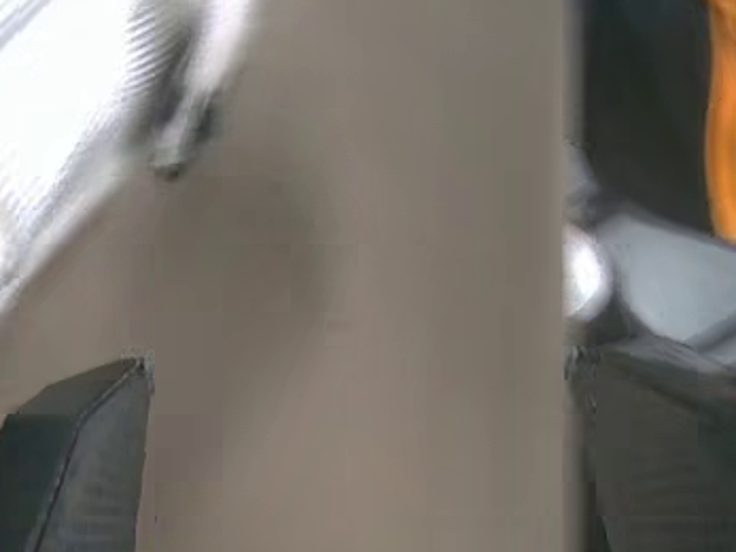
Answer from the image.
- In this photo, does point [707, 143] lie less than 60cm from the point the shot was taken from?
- no
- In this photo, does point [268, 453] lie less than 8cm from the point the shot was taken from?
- no
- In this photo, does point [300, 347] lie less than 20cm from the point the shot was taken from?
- yes
